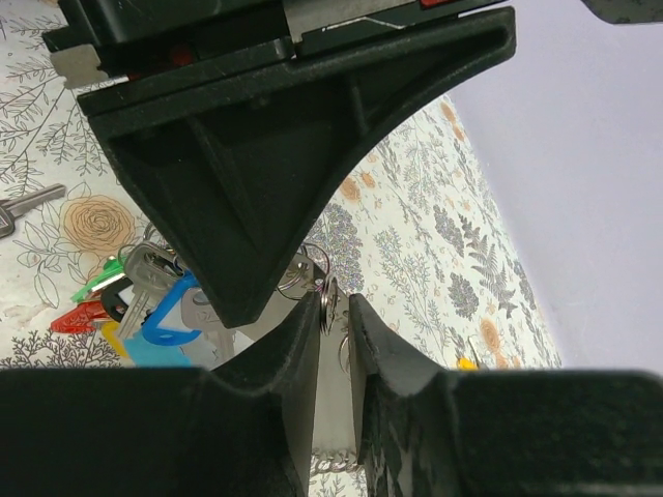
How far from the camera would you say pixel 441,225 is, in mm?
Depth: 512 mm.
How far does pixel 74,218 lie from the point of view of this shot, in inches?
The camera is 9.0 in from pixel 74,218.
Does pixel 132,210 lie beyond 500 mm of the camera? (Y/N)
N
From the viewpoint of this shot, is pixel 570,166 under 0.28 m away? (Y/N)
N
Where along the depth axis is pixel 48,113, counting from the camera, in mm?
It's 242 mm away.
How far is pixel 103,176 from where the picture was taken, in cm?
The depth is 25.0 cm.
